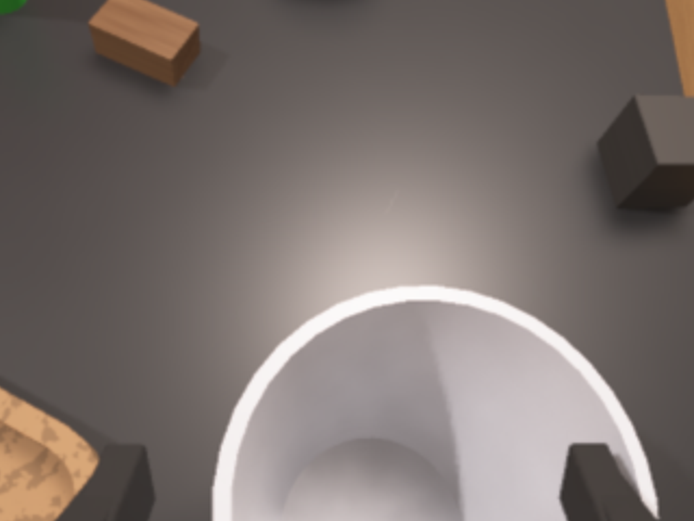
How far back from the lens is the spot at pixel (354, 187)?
It's 25.6 cm away.

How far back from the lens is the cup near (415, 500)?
It's 20.4 cm away.

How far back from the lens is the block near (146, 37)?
It's 25.4 cm away.

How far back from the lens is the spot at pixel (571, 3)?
It's 31.9 cm away.

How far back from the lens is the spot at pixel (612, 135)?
It's 27.0 cm away.

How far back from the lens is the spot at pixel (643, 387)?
It's 23.6 cm away.

